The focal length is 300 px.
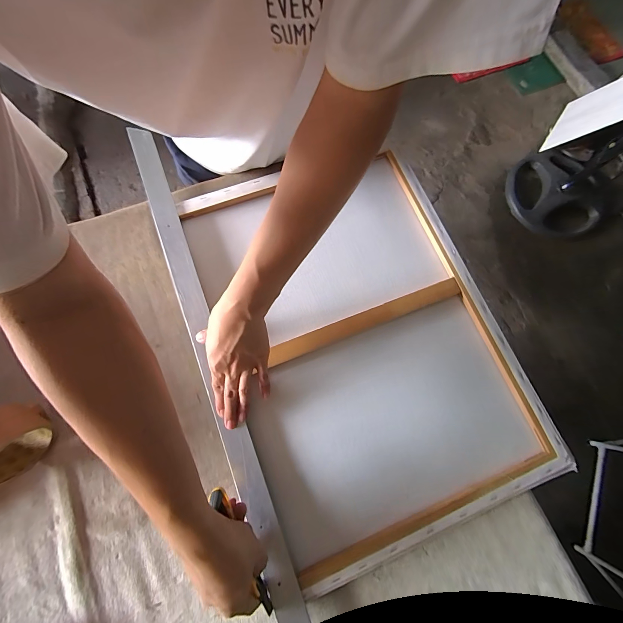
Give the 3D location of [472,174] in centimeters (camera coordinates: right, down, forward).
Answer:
(80.6, -68.4, 148.2)

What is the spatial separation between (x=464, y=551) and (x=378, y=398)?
0.231 metres

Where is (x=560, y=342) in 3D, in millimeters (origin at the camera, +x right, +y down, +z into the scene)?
(1078, 135, 1286)

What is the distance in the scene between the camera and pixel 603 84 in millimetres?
1520

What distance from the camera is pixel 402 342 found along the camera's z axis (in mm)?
477

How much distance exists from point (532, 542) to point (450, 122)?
1.797 m

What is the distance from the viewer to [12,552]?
15.02 inches

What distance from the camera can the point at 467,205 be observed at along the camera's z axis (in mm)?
1424

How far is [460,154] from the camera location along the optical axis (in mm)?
1521

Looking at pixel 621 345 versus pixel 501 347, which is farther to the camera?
pixel 621 345

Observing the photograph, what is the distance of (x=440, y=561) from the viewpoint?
406mm

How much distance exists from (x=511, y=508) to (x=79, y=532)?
58.8 centimetres

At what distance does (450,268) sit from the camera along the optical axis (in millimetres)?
496

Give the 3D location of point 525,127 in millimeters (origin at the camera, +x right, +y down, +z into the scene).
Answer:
(1116, -959, 1550)

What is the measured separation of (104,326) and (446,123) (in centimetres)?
187.5

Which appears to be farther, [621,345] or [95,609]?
[621,345]

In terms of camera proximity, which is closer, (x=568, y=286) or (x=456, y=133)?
(x=568, y=286)

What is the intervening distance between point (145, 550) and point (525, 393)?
0.580m

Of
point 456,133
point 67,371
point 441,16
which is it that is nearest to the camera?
point 441,16

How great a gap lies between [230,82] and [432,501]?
53.9cm

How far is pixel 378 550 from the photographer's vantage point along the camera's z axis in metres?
0.391

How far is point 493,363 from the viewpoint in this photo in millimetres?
470

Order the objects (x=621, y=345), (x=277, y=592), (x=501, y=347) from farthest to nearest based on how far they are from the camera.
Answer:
1. (x=621, y=345)
2. (x=501, y=347)
3. (x=277, y=592)
